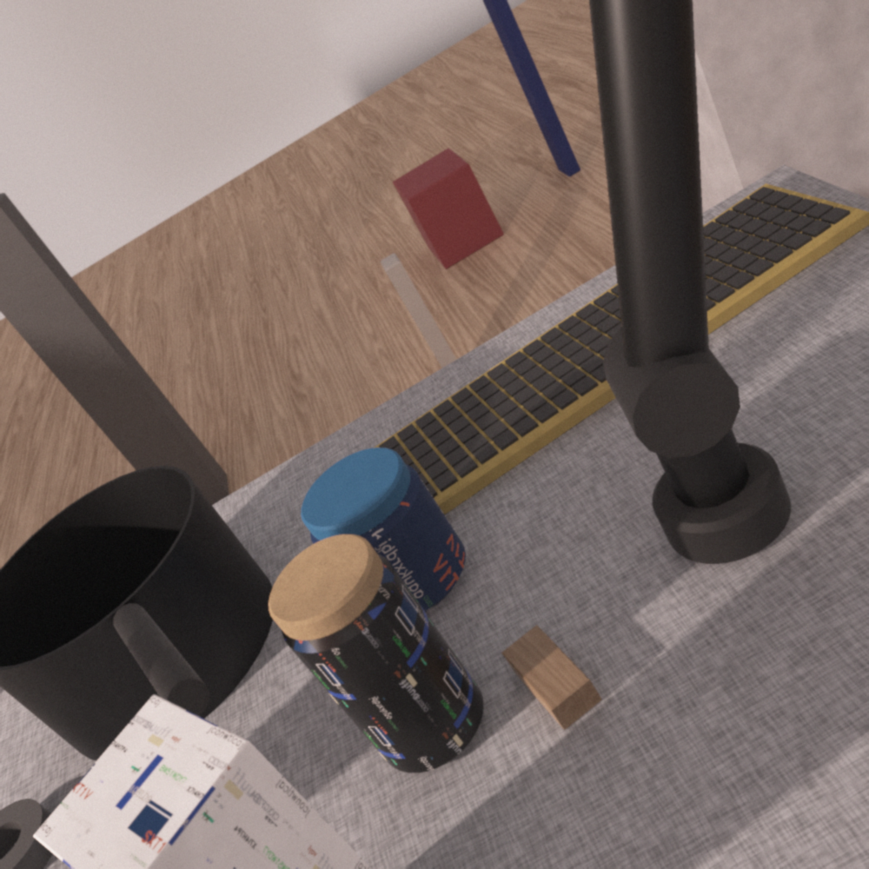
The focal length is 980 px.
Distance of the jar at (376, 653) from the lens? Write numbers in words.
fifty-two centimetres

Compute the depth of the pot at (97, 576) in camera coordinates. Write numbers in words.
eighty-four centimetres

What's the distance to the block at (552, 677) from the camera position? Write numbers in words.
fifty-six centimetres

Which is farther from the spot the photo was taken from, the point at (634, 356) or the keyboard at (576, 346)?
the keyboard at (576, 346)

Does the gap between the lens and the point at (173, 641) exceed 200 centimetres? True or false?
false

Say whether the point at (14, 489) sits closer to the lens than the point at (416, 311) does. True or false?
false

Looking at this photo, what's the depth of the point at (684, 255)? Write numbers in words.
forty-nine centimetres

